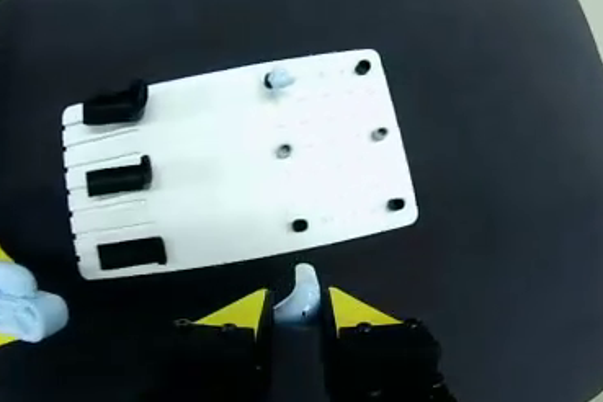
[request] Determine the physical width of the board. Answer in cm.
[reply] 15.7 cm
